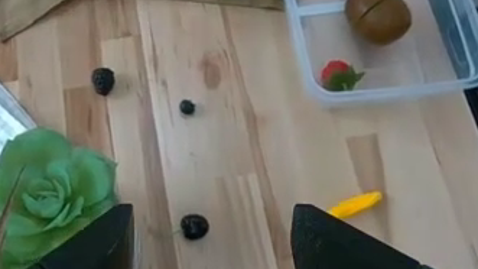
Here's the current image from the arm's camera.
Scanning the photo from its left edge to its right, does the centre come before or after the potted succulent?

After

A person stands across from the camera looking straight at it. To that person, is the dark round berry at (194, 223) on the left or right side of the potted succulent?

Left

